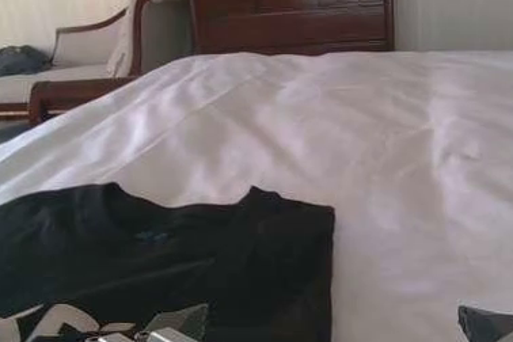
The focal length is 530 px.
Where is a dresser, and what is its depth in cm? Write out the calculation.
Location: (325, 7)
Edge pixels: (191, 12), (392, 4)
Apparent size = √((392 - 191)² + (12 - 4)²) = 201 px
True size ≈ 113.8 cm
Distance = focal length × true size / apparent size = 530 × 113.8 / 201 = 300.1 cm
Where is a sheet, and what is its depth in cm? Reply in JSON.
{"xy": [509, 182], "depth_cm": 53.8}
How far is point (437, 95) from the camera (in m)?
0.89
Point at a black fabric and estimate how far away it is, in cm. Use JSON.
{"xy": [14, 60], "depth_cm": 349.3}
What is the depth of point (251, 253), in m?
0.41
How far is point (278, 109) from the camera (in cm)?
89.1
